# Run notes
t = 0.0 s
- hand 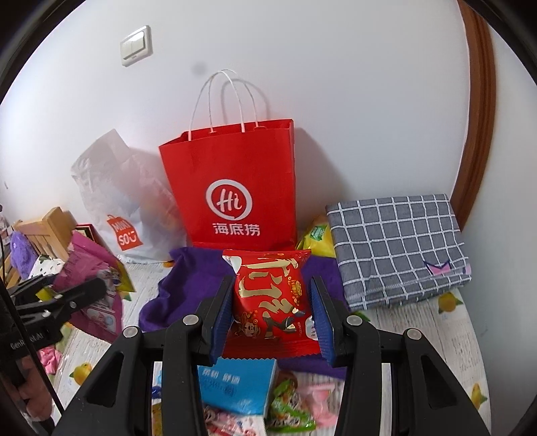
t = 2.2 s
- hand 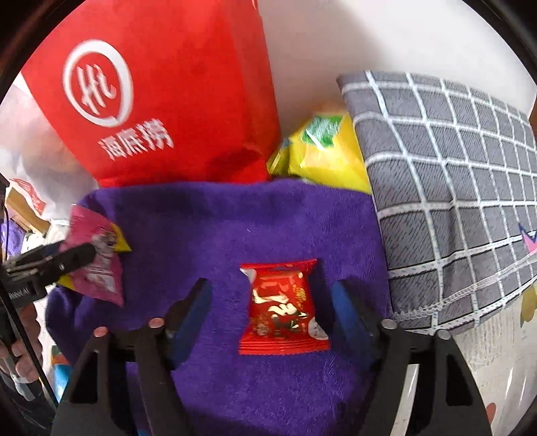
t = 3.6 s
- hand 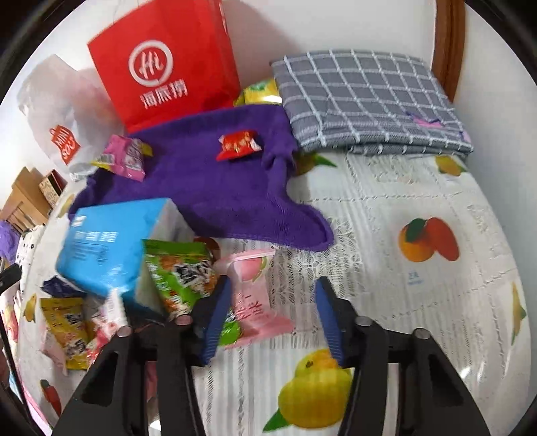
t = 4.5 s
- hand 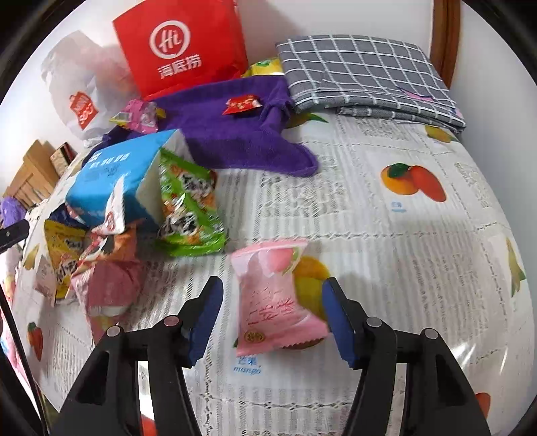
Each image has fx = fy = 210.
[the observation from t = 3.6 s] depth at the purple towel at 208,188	23 centimeters.
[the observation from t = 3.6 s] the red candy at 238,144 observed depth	24 centimeters.
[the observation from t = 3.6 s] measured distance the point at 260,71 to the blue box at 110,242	40 centimeters.
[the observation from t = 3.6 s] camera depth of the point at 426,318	12 centimeters.
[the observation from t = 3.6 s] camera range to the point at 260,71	33 centimeters.
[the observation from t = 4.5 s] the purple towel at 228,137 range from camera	18 centimeters.
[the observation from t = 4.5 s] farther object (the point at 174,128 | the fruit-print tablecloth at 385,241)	The point at 174,128.
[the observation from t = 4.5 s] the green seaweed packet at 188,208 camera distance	14 centimeters.
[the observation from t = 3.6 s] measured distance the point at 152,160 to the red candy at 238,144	16 centimeters.
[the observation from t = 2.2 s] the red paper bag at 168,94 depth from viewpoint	10 centimeters.
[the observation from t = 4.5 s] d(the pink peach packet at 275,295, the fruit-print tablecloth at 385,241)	10 centimeters.
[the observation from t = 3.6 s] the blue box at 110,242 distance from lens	13 centimeters.
